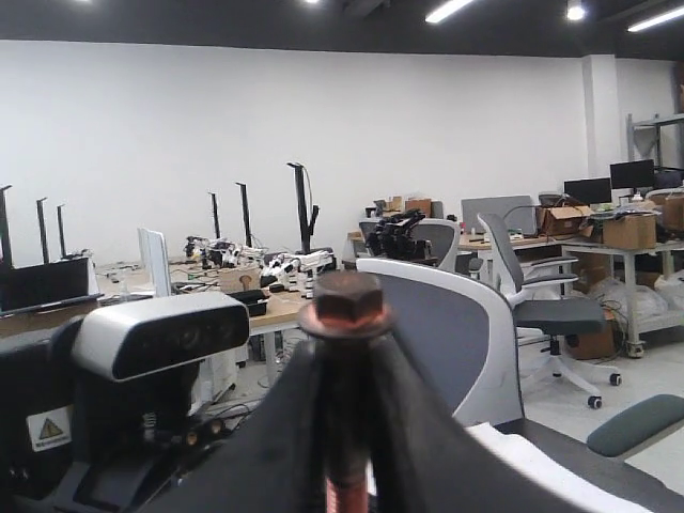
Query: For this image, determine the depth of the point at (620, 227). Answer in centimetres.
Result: It's roughly 330.2 centimetres from the lens.
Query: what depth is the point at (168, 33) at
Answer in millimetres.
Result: The camera is 4557 millimetres from the point at (168, 33).
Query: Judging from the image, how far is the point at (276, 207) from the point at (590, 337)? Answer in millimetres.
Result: It's about 2903 millimetres.
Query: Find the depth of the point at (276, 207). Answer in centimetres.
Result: It's roughly 496.4 centimetres from the lens.
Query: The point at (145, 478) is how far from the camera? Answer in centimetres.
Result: Roughly 19.5 centimetres from the viewpoint.
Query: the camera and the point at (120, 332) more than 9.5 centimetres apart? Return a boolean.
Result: true
